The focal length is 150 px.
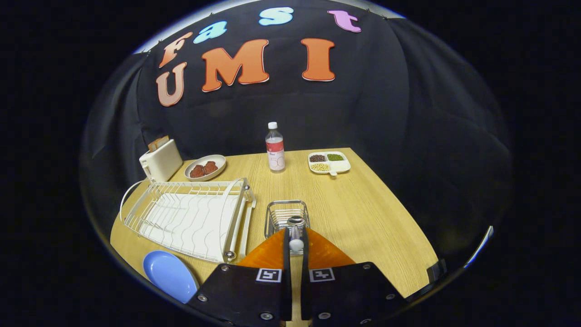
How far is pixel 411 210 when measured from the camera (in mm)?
678

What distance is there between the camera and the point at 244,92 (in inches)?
23.57

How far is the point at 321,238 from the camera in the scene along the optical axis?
4.57 inches

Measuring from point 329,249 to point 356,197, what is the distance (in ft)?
1.122

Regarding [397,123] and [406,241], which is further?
[397,123]

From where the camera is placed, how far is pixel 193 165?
1.920 feet

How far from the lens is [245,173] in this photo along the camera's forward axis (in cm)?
55.7

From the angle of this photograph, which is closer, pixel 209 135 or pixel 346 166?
pixel 346 166

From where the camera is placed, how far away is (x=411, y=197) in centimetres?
69.2

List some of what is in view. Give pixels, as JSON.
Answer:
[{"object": "white wire dish rack", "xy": [190, 213]}, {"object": "blue plate", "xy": [169, 274]}, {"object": "small wire basket", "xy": [275, 211]}, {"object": "spoon", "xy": [296, 222]}, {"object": "clear bottle", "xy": [275, 147]}, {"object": "white toaster", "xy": [160, 160]}]

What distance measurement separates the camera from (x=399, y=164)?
0.773m

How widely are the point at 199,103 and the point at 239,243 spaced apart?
0.780m

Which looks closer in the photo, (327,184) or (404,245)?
(404,245)

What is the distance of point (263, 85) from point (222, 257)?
738mm

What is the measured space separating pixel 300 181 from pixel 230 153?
1.650 feet

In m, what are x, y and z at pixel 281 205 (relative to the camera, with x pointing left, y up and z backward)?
(0.034, -0.110, -0.390)

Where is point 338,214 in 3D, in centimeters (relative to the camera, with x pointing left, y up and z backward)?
(-11.2, -12.9, -35.0)

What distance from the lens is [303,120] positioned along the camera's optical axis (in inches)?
27.47
